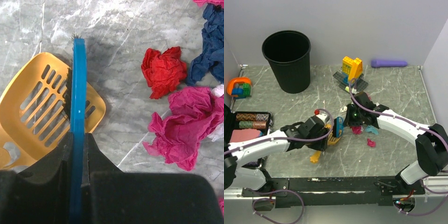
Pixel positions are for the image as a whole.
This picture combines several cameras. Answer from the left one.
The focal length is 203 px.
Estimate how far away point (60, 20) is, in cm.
21.3
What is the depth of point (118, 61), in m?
0.20
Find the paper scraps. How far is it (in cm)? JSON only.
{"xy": [190, 123], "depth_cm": 15.7}
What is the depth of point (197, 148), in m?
0.15
